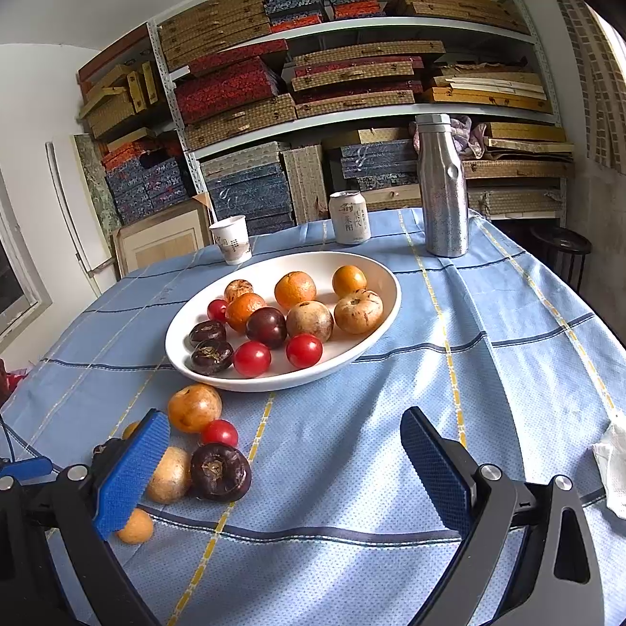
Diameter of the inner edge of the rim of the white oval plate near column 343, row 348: 24.9cm
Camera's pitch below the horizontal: 31 degrees
